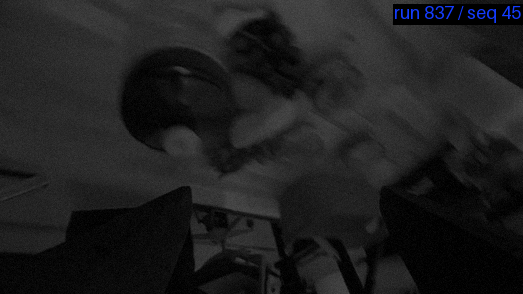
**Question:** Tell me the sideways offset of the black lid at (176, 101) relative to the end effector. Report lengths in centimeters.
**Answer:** Left by 5.6 centimeters.

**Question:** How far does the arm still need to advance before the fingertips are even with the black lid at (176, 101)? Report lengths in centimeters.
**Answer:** About 4.1 centimeters.

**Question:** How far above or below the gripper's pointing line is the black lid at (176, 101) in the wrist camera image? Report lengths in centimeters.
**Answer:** Up by 3.2 centimeters.

